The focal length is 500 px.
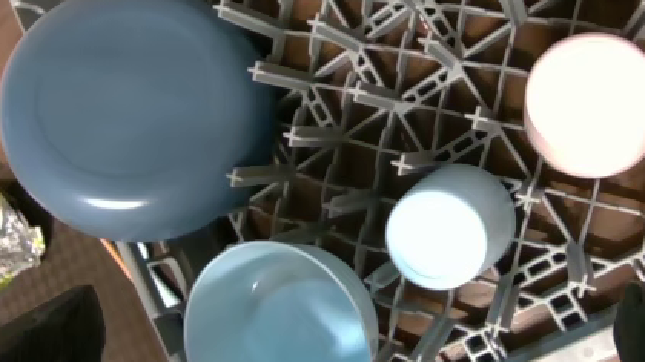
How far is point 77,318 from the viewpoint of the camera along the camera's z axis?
0.307 ft

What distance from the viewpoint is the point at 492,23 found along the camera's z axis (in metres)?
0.342

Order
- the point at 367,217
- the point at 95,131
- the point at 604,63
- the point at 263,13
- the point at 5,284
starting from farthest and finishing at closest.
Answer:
the point at 5,284
the point at 263,13
the point at 367,217
the point at 95,131
the point at 604,63

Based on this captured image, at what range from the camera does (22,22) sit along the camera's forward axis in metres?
0.425

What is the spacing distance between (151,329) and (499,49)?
321mm

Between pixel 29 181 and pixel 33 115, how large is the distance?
0.045 meters

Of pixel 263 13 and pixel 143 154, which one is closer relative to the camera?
pixel 143 154

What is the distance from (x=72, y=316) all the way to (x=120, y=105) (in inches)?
11.15

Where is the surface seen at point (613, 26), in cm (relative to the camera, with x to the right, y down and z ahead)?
(19.4, -10.2, 31.0)

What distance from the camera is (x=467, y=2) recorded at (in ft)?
1.124

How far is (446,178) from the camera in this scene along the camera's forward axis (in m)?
0.299

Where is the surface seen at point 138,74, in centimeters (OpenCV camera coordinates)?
(-12.6, -7.4, 35.0)

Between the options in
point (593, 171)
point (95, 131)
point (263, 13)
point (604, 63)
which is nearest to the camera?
point (604, 63)

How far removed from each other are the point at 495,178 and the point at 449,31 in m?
0.113

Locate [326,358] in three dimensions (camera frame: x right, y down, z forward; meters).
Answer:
(0.003, 0.115, 0.335)

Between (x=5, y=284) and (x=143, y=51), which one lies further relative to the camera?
(x=5, y=284)

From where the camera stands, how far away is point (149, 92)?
34.9cm

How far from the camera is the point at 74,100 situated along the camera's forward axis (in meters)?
0.347

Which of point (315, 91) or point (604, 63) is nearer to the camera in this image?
point (604, 63)

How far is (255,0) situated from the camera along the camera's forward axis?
425mm

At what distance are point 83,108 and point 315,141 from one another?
0.521 feet

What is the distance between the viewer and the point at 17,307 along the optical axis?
59.0 cm

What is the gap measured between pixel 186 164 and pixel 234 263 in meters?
0.075
